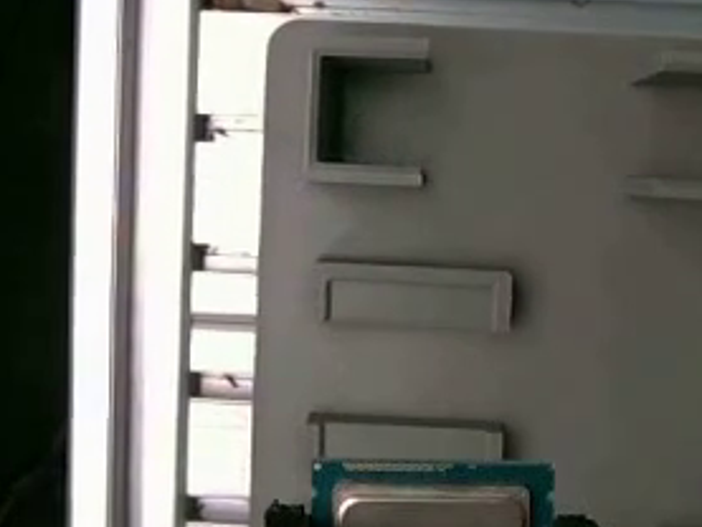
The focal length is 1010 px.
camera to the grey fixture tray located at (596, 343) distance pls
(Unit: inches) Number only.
11.9
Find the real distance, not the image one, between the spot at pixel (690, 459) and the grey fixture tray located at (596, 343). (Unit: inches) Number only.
1.8
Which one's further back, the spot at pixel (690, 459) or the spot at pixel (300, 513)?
spot at pixel (690, 459)
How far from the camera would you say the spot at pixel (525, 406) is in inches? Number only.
12.0
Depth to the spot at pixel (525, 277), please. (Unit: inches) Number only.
11.9
